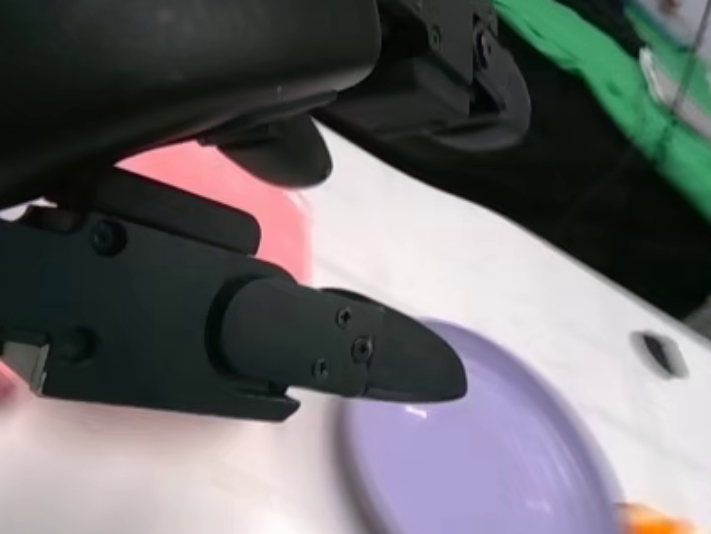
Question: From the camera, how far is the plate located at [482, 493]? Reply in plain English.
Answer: Looking through the camera, the plate located at [482, 493] is about 427 mm away.

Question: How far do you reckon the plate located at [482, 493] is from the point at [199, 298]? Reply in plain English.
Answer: The estimated distance from the point at [199, 298] to the plate located at [482, 493] is 366 mm.

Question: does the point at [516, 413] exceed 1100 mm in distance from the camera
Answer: nope

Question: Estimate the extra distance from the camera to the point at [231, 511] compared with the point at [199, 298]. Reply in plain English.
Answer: Relative to the camera, the point at [231, 511] is deeper than the point at [199, 298] by 226 mm.

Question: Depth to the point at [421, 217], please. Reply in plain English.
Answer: The camera is separated from the point at [421, 217] by 627 mm.

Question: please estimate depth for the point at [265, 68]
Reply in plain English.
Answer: Looking through the camera, the point at [265, 68] is about 77 mm away.

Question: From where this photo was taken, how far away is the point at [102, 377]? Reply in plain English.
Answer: Looking through the camera, the point at [102, 377] is about 91 mm away.

